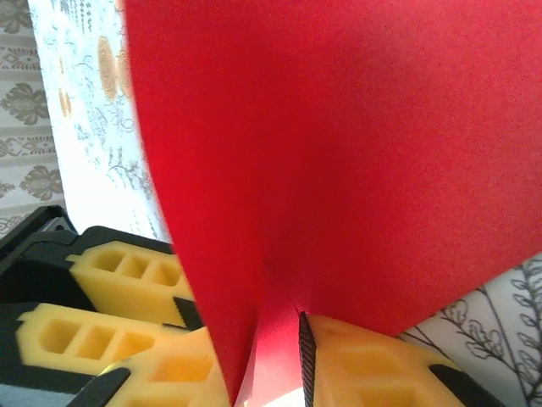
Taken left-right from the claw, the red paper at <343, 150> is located 1.4 centimetres right.
